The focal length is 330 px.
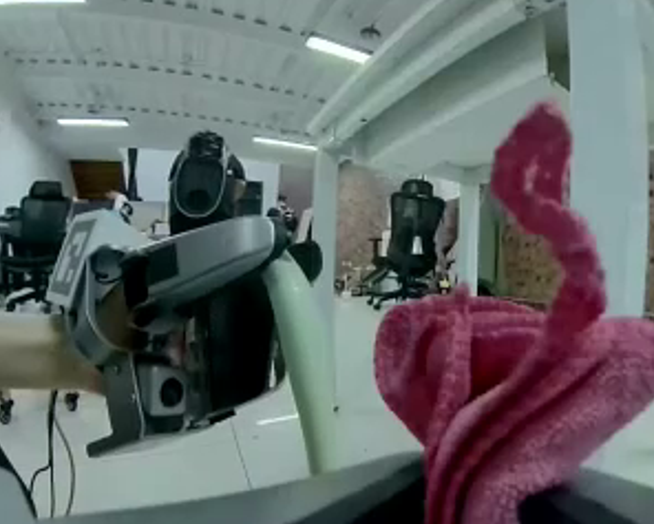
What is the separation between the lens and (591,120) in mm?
196

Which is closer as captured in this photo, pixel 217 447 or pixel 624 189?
pixel 624 189

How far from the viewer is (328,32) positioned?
11.397ft

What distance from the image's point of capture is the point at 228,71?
15.005ft

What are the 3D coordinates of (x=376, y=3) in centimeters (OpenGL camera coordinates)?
(28.1, 250.2, -287.5)

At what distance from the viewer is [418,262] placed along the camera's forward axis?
2.784m

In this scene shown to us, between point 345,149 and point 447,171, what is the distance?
363mm

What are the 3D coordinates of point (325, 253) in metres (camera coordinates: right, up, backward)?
(-0.004, 0.023, -0.885)

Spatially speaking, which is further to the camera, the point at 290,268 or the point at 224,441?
the point at 224,441

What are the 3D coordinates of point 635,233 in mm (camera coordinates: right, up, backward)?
(215, 26, -170)

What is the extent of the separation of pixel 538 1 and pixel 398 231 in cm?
261.9

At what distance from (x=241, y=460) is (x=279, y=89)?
5.242 m

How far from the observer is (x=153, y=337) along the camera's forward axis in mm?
222

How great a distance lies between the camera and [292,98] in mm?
5190

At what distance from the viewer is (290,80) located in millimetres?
4693

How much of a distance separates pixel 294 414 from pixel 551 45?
0.952 metres

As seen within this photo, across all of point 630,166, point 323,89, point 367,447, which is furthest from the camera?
point 323,89

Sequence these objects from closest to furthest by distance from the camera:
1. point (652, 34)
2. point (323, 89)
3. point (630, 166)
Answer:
point (630, 166), point (652, 34), point (323, 89)

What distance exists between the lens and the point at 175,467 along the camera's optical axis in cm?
65.8

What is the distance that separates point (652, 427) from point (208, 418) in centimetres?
93.0

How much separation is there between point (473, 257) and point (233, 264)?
1007 mm

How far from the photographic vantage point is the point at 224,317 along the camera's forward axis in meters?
0.232
